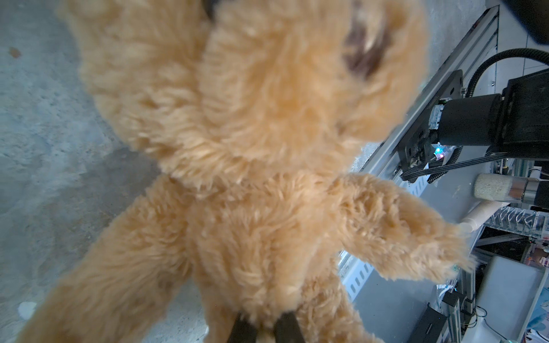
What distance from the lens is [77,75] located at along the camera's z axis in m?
0.10

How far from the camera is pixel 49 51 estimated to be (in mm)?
90

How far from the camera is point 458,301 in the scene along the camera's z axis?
52.7cm

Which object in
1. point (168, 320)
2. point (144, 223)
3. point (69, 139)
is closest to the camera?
point (144, 223)

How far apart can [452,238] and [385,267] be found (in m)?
0.03

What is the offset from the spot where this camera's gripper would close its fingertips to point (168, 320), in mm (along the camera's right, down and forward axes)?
(-70, 44, 46)

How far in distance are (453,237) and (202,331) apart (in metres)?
0.18

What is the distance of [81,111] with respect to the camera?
0.10 meters

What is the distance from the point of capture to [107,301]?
6.8cm

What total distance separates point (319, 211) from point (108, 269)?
8.3 centimetres

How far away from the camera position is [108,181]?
10.9 cm

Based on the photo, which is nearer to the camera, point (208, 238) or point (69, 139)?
point (208, 238)

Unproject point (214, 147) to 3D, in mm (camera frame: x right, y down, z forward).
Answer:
(-16, -10, 60)

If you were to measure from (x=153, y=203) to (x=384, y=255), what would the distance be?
0.352 ft

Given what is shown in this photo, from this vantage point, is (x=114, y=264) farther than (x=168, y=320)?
No

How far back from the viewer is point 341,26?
1.88 inches

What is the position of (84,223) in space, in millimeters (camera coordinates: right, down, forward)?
(-101, 21, 107)

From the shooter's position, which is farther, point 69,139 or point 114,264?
point 69,139

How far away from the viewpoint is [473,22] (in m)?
0.34

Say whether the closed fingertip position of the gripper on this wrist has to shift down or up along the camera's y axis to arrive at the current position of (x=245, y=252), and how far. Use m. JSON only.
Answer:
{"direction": "up", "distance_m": 0.029}

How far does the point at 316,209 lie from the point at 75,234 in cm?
12.9

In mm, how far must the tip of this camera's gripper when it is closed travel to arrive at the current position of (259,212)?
49

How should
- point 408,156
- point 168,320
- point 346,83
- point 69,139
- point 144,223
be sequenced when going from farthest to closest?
point 408,156 > point 168,320 > point 69,139 > point 144,223 > point 346,83

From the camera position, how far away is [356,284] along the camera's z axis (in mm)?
272

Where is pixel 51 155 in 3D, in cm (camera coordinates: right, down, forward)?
(-10.7, -1.3, 9.6)

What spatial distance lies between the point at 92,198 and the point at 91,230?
0.02 m

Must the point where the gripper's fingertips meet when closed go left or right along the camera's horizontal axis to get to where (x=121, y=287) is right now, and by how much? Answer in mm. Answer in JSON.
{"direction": "left", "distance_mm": 52}
